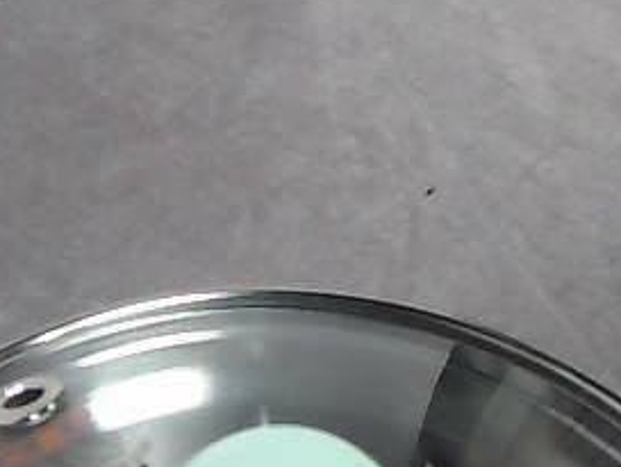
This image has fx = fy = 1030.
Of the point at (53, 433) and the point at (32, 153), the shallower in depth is the point at (53, 433).
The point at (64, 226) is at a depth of 43.1 cm.
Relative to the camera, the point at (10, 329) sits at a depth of 38.4 cm.
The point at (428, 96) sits 52.2 cm from the camera.
